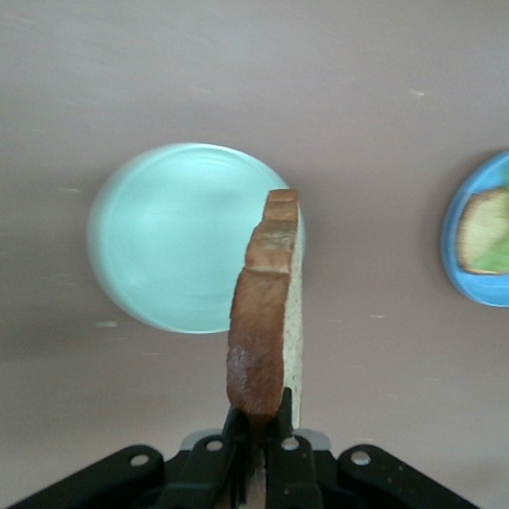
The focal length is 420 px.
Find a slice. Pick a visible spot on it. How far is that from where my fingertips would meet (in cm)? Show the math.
Where the fingertips would meet: at (262, 411), depth ≈ 16.4 cm
Slice: at (264, 355), depth ≈ 13.7 cm
Ahead = object depth − fingertip depth = 13.7 − 16.4 = -2.7 cm
Right of the fingertips ≈ 0.3 cm
Down from the fingertips ≈ -2.9 cm
Straight-line distance = √(ahead² + right² + down²) = √((-2.7)² + 0.3² + (-2.9)²) = 4.0 cm
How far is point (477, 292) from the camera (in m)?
0.52
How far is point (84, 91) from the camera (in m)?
0.39
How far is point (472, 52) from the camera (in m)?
0.45
